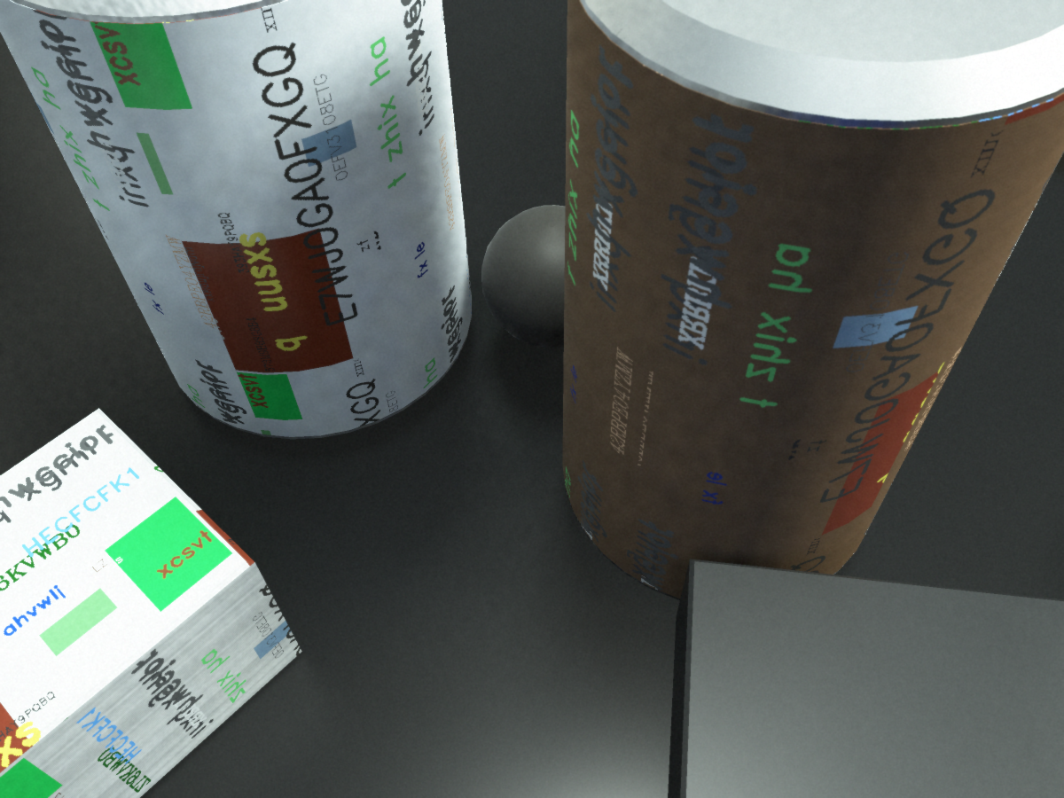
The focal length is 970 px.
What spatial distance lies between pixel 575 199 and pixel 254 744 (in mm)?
116

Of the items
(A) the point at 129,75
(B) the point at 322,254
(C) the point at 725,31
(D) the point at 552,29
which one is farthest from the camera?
(D) the point at 552,29

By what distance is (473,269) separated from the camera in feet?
0.824

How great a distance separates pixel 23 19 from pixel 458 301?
0.102 m

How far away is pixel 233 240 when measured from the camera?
0.167m

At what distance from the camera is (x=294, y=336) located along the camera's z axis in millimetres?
188

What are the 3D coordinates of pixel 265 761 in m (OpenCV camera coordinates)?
(-0.049, 0.066, 0.177)

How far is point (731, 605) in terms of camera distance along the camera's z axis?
6.51 inches

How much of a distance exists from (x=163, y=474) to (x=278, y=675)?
0.046 m

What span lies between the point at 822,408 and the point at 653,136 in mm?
48

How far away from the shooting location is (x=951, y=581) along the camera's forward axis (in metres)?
0.196

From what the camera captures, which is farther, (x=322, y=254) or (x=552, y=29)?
(x=552, y=29)

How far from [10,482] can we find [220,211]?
6.0 centimetres

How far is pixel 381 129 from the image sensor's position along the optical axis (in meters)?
0.164

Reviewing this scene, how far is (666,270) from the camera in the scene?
0.125 metres

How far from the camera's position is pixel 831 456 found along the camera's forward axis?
0.483ft

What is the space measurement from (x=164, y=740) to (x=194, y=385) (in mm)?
76

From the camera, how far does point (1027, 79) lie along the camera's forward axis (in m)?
0.099

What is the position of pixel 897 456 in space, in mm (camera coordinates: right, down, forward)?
(61, 9, 161)

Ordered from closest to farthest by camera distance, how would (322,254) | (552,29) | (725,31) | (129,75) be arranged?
(725,31) → (129,75) → (322,254) → (552,29)

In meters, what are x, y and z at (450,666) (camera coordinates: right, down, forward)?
(-0.016, 0.052, 0.187)

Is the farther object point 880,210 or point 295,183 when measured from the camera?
point 295,183
